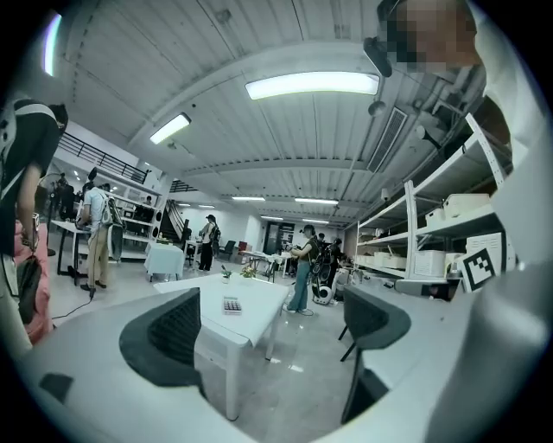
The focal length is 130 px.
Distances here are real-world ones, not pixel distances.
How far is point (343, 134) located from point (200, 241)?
4.43 meters

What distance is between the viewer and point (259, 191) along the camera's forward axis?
4.73 metres

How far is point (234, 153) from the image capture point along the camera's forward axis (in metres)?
2.66

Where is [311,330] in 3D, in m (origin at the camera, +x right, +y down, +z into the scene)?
(0.540, 1.603, 1.600)

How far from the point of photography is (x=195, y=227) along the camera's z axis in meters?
5.32

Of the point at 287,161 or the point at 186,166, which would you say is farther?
the point at 186,166

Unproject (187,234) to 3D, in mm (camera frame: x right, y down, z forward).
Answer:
(-2928, 382, 3877)

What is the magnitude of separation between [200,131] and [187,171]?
217.4cm

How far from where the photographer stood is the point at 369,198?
3.49 metres

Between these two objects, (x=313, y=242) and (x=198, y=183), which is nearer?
(x=313, y=242)

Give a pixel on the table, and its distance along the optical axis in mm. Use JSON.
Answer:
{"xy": [258, 322], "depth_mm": 501}

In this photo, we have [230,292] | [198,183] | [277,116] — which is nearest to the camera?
[230,292]

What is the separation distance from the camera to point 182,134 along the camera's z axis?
206.1 cm

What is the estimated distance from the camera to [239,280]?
1.04 meters

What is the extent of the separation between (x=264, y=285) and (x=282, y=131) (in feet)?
7.36

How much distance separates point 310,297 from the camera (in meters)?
2.98

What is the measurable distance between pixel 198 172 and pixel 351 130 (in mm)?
3975

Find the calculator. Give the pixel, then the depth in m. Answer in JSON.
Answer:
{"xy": [231, 304], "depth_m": 0.569}

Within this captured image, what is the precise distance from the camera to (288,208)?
5167 millimetres
